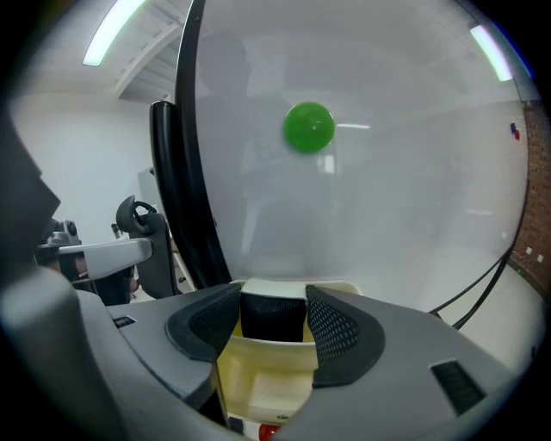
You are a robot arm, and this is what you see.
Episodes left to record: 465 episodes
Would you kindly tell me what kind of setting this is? An indoor room with white walls.
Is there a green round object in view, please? Yes, there is.
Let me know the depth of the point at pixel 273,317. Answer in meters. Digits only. 0.086
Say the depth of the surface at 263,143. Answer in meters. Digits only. 0.072
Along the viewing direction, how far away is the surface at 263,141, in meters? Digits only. 0.072
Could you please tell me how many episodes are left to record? There are 465 episodes left to record.
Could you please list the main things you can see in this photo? I can see a whiteboard-like panel, a round object on it, gripper jaws, a pale yellow container, a dark chair, cables and ceiling lights.
